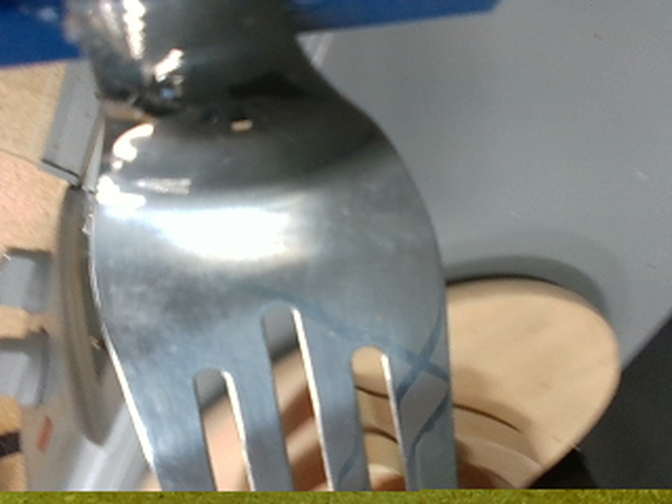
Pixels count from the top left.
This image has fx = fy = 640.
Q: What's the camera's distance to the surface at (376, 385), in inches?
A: 8 in
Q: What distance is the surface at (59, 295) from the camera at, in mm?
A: 300 mm
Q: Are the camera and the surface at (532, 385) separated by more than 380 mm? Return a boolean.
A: False
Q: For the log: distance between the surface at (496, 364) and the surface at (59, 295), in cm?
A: 20 cm
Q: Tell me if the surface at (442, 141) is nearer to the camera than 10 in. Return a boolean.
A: True
